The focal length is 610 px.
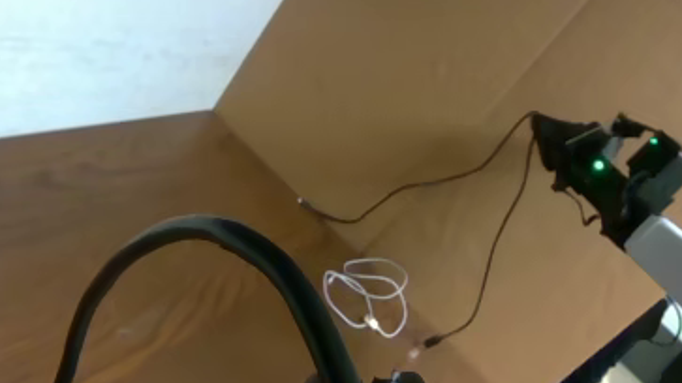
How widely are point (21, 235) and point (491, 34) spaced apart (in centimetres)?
71.9

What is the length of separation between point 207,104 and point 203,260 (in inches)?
16.54

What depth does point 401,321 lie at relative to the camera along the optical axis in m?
1.066

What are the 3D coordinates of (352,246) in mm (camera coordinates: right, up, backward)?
(23, -105, -1162)

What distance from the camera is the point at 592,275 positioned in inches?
38.69

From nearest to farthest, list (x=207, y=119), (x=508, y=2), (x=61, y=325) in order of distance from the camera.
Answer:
(x=61, y=325) → (x=508, y=2) → (x=207, y=119)

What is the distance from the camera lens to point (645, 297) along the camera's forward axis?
3.133 feet

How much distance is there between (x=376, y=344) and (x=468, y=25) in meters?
0.531

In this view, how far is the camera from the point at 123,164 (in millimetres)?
917

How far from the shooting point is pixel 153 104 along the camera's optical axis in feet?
3.389

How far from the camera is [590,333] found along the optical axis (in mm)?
1007

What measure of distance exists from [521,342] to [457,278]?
15.7 cm

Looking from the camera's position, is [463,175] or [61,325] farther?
[463,175]

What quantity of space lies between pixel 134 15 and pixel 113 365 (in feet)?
1.486

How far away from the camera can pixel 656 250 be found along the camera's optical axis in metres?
0.616

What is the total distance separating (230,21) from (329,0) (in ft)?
0.580

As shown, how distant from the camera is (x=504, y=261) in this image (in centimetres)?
104.3

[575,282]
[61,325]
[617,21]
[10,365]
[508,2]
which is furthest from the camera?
[575,282]

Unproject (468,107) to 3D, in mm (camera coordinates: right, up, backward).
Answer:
(212, 138, -1005)

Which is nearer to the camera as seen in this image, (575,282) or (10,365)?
(10,365)

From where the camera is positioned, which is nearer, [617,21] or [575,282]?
[617,21]

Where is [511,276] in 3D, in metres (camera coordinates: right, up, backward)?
(0.296, -0.147, -1.043)

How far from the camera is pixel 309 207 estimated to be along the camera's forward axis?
1.178 m
